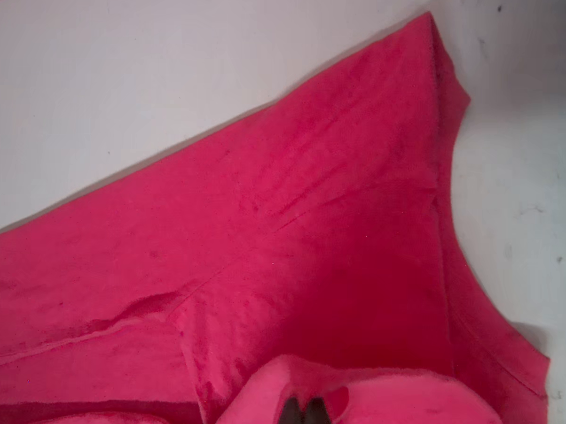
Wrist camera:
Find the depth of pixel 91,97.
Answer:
Approximately 0.31 m
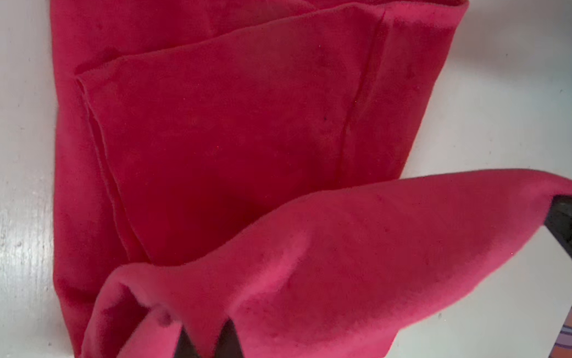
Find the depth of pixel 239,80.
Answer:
Approximately 0.20 m
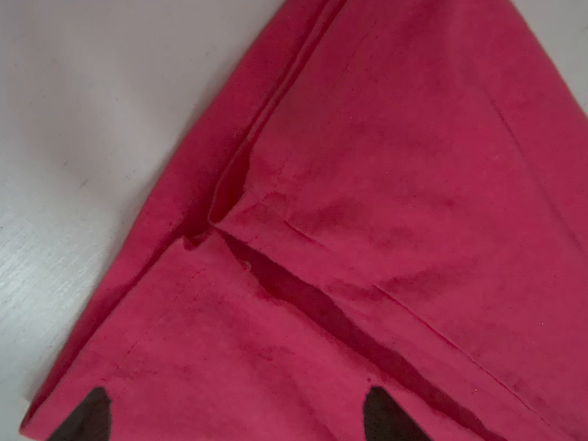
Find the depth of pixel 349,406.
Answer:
Approximately 0.19 m
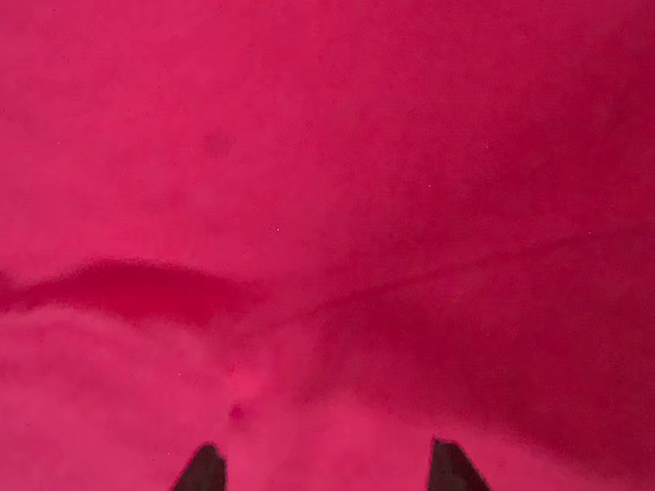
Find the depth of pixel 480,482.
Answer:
Approximately 0.09 m
